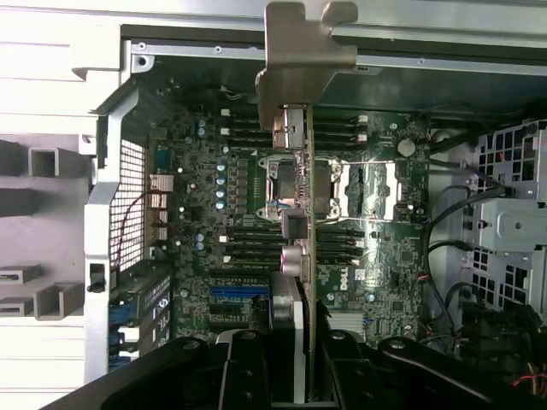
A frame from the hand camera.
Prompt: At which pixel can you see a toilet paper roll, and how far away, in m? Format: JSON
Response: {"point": null, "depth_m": null}

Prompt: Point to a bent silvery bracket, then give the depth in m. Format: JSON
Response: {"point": [303, 59], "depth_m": 0.097}

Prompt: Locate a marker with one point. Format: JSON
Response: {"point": null}

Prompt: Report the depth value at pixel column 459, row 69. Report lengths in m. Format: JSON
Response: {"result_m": 0.228}

